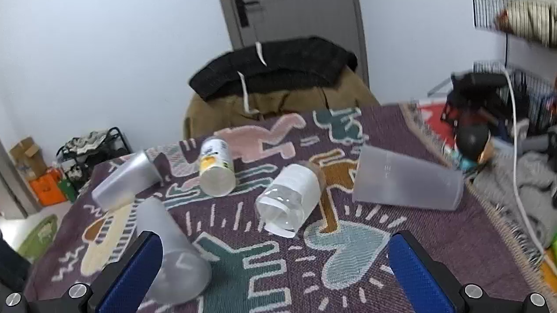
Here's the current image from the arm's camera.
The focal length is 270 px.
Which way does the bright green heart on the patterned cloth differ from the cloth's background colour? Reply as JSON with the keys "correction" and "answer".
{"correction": "The heart is pale grey-blue, not bright green", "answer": "It is pale, while the background is dark purple"}
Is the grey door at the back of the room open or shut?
It looks shut
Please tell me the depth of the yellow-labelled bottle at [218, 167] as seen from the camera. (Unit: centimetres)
43.4 centimeters
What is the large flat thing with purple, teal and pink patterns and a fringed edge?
A patterned woven cloth or blanket
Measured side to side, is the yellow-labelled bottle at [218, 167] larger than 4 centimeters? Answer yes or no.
yes
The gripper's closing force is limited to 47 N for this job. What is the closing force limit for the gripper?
47 N
